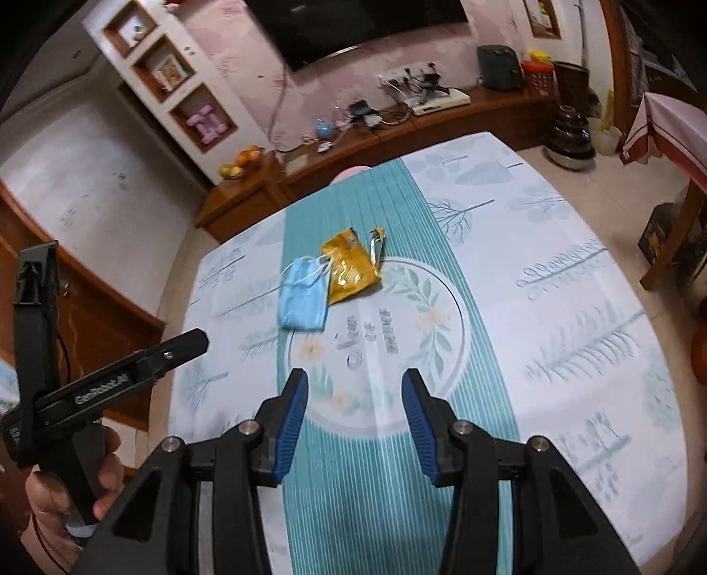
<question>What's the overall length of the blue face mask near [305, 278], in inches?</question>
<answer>roughly 4 inches</answer>
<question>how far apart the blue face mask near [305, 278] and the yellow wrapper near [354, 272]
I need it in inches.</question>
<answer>roughly 2 inches</answer>
